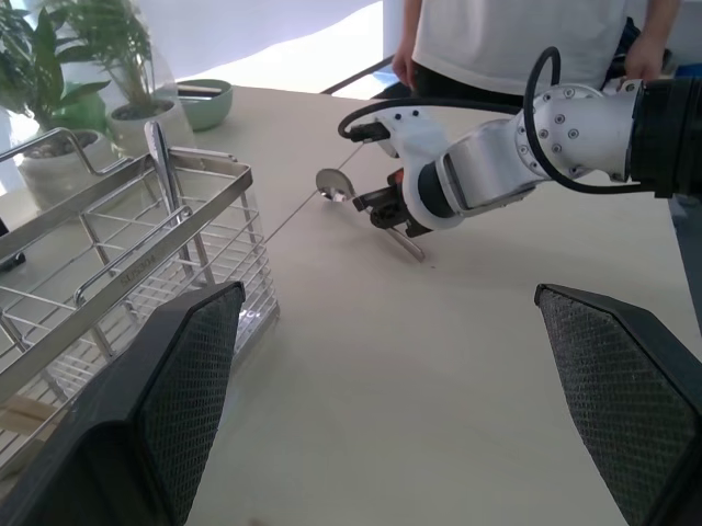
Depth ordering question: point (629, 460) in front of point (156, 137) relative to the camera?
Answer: Yes.
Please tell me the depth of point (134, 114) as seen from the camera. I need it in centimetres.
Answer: Close to 55.5 cm.
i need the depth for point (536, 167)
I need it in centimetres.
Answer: 28.6 cm, roughly.
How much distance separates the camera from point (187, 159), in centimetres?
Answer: It's 29.3 cm away.
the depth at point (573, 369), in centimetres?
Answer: About 8.8 cm from the camera.
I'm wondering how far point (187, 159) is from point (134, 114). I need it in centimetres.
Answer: Roughly 33.4 cm in a straight line.
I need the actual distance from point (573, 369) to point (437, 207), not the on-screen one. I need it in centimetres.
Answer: Estimated: 26.2 cm.
